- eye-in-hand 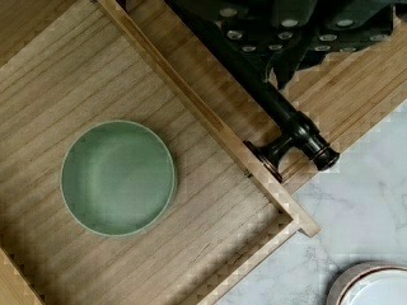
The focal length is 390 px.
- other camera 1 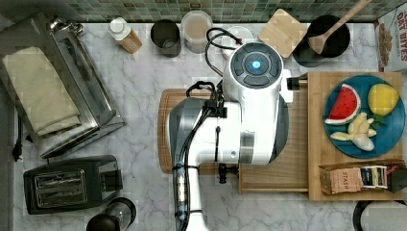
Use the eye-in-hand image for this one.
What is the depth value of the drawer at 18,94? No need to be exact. 45 centimetres.
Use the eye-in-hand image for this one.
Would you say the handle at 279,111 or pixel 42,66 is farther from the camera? Pixel 42,66.
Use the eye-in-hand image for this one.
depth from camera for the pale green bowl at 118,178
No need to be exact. 42 centimetres.
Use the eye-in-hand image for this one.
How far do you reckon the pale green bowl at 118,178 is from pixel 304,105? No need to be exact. 22 centimetres.
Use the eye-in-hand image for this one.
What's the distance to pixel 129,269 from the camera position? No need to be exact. 42 centimetres.
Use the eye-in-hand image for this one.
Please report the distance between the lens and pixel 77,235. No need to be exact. 43 centimetres.
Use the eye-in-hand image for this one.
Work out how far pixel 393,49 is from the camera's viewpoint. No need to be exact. 43 centimetres.
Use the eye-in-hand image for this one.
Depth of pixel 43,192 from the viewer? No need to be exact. 43 centimetres.
